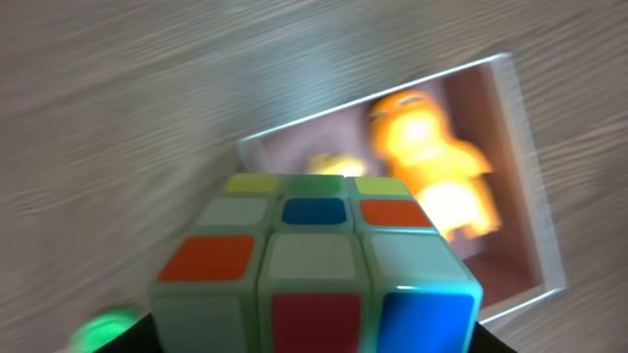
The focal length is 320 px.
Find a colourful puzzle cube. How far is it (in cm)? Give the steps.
Position in the image: (312, 285)
Edge pixels: (258, 293), (369, 293)
Apparent span = 369 − 258 = 111 px
Actual span ≈ 1.8 cm
Depth = focal length × actual span ÷ apparent span = 320 × 1.8 ÷ 111 = 5.2 cm
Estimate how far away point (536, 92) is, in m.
0.34
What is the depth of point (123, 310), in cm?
30.2
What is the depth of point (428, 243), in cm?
6.4
